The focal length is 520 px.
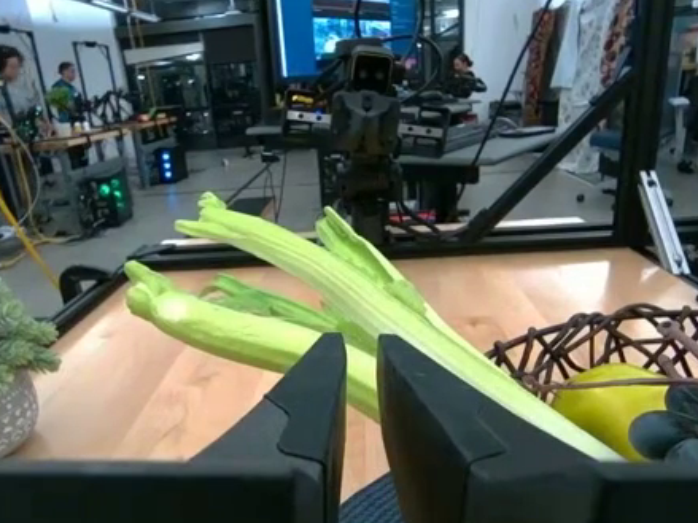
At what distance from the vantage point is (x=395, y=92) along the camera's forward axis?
598mm

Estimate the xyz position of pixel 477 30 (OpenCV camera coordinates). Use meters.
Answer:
(1.410, -2.545, 5.841)

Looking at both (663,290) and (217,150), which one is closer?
(663,290)

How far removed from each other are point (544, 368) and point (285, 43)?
129.8 cm

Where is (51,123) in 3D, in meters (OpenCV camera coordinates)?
(-2.835, -1.321, 4.734)

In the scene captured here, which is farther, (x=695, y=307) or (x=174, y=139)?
(x=174, y=139)

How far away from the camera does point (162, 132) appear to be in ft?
18.931

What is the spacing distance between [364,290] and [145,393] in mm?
334

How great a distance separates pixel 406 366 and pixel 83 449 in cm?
37.6

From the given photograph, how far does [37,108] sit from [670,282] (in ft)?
17.588

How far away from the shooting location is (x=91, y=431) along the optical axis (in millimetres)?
396

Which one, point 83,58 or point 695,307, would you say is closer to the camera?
point 695,307

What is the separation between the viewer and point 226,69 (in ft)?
18.222

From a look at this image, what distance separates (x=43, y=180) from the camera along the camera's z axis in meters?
4.674

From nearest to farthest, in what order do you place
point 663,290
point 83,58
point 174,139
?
point 663,290, point 83,58, point 174,139

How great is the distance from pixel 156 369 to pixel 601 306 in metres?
0.468

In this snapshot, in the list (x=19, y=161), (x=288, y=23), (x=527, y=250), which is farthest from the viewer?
(x=19, y=161)

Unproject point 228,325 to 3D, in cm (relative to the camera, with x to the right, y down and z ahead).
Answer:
(-4.5, 2.3, 18.6)

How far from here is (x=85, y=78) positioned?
16.927ft

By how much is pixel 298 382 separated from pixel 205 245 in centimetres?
79.5

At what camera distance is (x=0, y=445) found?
1.144 feet

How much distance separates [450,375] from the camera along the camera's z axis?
0.086 meters

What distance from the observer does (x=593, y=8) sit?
219.52 inches
